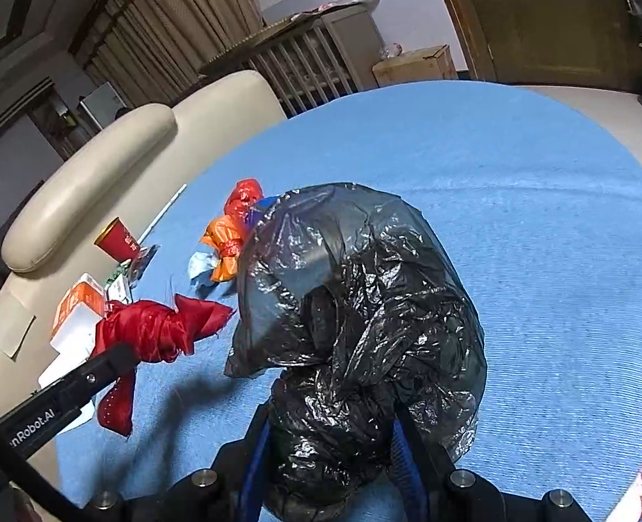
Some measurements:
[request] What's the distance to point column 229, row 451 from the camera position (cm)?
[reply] About 8 centimeters.
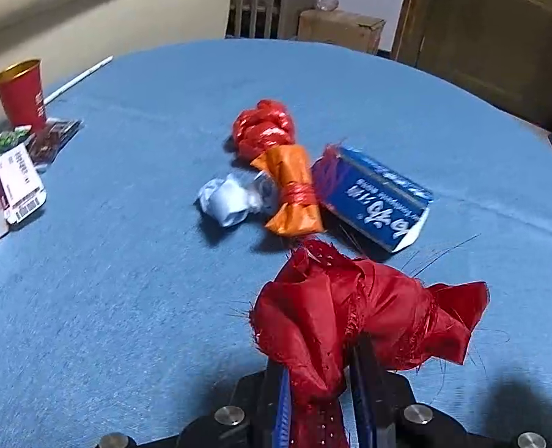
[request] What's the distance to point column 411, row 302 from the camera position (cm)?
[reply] About 12 centimeters.
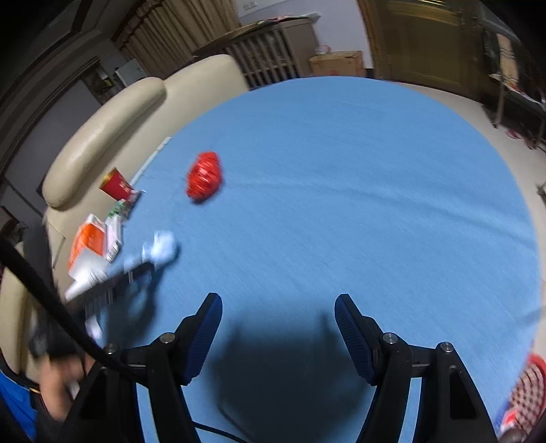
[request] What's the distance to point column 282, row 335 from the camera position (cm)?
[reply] About 16 centimeters.
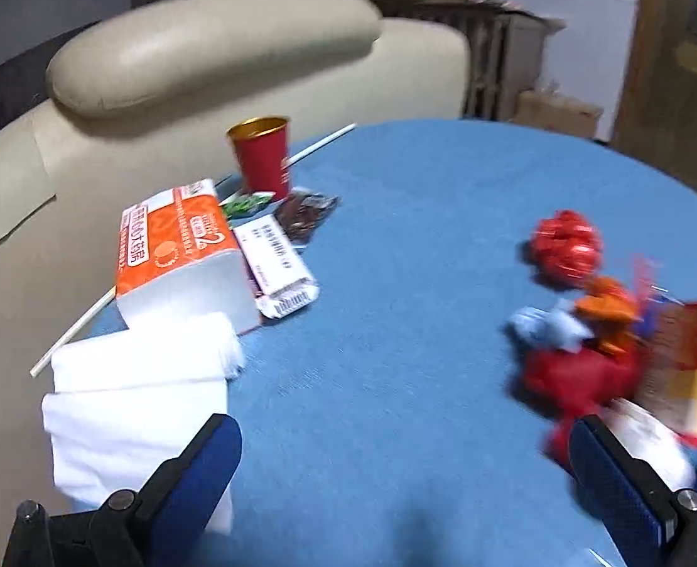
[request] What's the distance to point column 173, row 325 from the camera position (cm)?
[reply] About 22 centimeters.
